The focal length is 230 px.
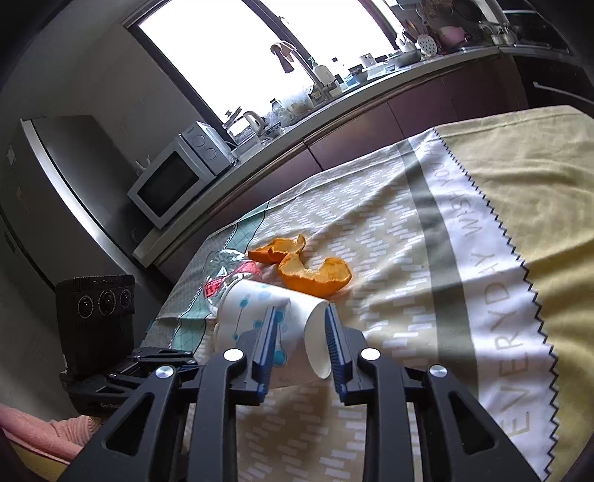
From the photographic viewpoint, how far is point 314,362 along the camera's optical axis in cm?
11.9

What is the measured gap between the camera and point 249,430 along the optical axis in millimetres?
139

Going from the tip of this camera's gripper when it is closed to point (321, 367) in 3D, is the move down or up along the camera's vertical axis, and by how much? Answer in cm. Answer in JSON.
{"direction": "down", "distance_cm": 3.1}

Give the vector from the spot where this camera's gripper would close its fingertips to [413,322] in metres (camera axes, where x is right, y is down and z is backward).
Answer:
(0.075, 0.007, -0.004)

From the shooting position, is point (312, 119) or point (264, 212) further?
point (312, 119)

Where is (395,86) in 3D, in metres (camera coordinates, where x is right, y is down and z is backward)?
(0.346, -0.612, -0.592)

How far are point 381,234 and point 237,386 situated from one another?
0.190m

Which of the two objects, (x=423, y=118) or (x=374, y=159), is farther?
(x=423, y=118)

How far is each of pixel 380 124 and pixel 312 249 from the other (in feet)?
2.179

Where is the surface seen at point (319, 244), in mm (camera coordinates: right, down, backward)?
(23, -13, -257)

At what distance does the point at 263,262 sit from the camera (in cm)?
29.6

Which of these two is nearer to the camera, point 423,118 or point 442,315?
point 442,315

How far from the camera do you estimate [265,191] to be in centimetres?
72.1

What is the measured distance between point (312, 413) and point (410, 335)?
3.28 inches

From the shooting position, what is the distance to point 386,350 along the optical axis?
128mm

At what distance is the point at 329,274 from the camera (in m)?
0.191

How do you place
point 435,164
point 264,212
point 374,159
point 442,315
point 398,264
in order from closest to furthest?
point 442,315 < point 398,264 < point 435,164 < point 374,159 < point 264,212

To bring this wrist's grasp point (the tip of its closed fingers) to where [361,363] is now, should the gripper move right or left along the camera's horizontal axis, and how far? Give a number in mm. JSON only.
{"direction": "right", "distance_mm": 22}

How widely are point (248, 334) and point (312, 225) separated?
0.741 ft

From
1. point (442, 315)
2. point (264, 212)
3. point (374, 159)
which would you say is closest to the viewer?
point (442, 315)

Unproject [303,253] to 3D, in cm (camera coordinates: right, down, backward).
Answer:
(0.5, -0.3, -26.3)

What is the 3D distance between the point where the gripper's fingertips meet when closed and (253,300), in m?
0.039

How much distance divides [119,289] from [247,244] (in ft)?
0.821

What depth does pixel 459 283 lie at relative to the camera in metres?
0.126

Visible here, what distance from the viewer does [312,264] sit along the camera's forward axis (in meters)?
0.243

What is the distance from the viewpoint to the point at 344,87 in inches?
38.92

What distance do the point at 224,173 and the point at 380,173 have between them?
740 mm
